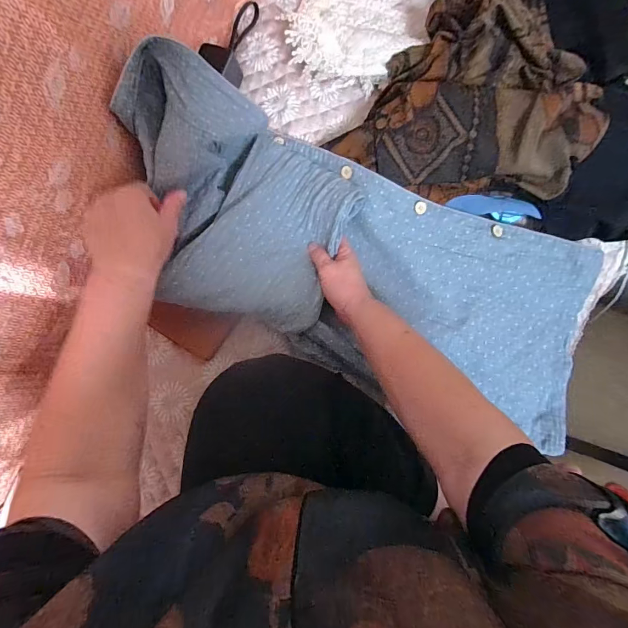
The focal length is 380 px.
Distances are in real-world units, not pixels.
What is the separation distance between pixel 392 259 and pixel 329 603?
0.421 metres

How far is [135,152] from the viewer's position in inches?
19.54

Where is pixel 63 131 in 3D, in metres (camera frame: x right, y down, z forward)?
(-0.261, -0.190, 0.395)

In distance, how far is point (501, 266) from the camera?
541 millimetres

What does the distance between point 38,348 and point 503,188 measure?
2.121 feet

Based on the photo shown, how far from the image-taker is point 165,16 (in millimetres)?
467

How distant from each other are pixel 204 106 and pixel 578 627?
548mm

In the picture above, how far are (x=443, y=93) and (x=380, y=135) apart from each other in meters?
0.090

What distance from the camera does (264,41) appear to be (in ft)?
1.914

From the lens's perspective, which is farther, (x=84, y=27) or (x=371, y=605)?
(x=84, y=27)

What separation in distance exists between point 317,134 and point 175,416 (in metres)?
0.470

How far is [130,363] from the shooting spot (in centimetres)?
38.7

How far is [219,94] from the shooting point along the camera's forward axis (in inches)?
17.75

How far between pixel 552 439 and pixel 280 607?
48.7cm

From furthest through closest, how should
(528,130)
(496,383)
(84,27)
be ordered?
1. (496,383)
2. (528,130)
3. (84,27)

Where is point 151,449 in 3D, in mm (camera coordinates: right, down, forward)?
(-229, 191, 533)

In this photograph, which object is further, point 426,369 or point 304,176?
point 304,176

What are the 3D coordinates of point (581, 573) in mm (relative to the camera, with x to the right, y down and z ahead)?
(155, 151, 219)

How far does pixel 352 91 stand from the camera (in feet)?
1.937

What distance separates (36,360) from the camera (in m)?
0.464

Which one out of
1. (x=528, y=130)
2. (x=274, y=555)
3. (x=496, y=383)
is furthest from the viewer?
(x=496, y=383)

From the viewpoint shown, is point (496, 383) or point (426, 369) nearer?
point (426, 369)

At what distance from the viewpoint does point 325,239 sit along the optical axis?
526 millimetres
